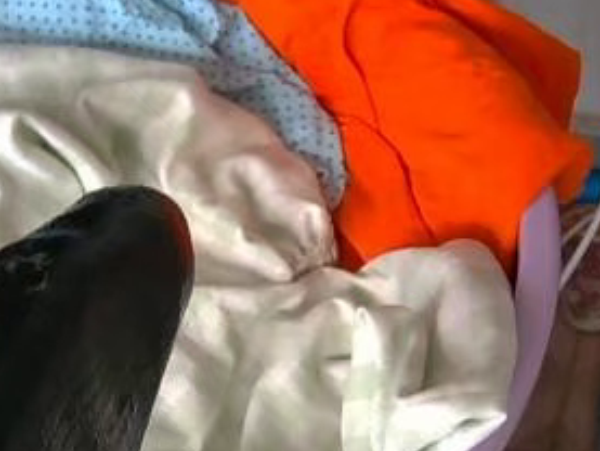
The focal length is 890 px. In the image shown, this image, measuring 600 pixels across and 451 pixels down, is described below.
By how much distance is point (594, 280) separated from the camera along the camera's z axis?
3.025 feet

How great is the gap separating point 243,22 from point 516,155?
0.541 ft

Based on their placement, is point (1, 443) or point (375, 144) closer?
point (1, 443)

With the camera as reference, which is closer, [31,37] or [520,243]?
[520,243]

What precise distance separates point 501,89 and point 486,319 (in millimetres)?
117

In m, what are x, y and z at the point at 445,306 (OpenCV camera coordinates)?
(0.049, 0.027, 0.287)

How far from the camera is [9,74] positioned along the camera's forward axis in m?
0.39

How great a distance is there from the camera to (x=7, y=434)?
0.214ft

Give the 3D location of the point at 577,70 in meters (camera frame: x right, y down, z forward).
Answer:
(0.136, -0.076, 0.408)

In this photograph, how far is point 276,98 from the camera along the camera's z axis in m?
0.42

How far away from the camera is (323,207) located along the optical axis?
0.38 metres

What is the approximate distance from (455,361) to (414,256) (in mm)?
69

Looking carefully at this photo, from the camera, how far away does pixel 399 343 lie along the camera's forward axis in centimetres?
27.7

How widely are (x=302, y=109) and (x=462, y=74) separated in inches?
3.40

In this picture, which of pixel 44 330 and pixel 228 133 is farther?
pixel 228 133

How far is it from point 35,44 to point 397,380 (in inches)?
9.60

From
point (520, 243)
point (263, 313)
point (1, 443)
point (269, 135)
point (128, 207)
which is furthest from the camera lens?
point (269, 135)

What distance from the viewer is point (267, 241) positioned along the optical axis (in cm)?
35.9

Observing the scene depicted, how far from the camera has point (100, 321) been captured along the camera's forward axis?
80 millimetres

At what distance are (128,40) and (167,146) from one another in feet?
0.27

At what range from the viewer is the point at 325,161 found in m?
0.40

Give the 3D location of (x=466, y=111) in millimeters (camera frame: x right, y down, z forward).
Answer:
(69, -47, 349)

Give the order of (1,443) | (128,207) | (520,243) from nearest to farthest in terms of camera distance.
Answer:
(1,443) → (128,207) → (520,243)
